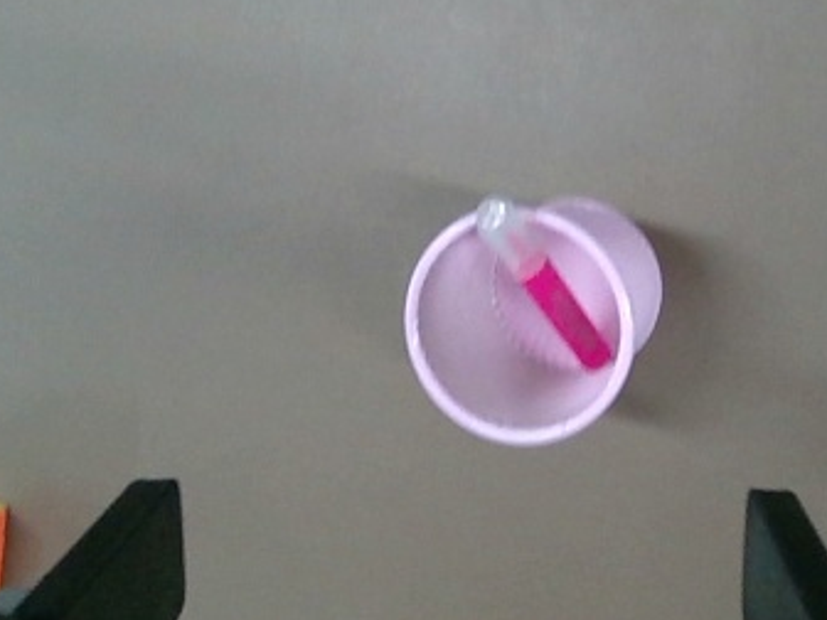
Q: How far should the end effector advance along its axis to be level with the pink cup near (493, 362)? A rough figure will do. Write numbers in words.
A: Two hundred fifty-six millimetres
Q: How far should the end effector advance along its axis to be level with the pink marker near (503, 222)? A rough figure will do. Write numbers in words.
A: One hundred eighty-three millimetres
Q: To point directly at the pink marker near (503, 222), which way does the arm need to shift in the wrist camera view, upward or downward?
A: Up
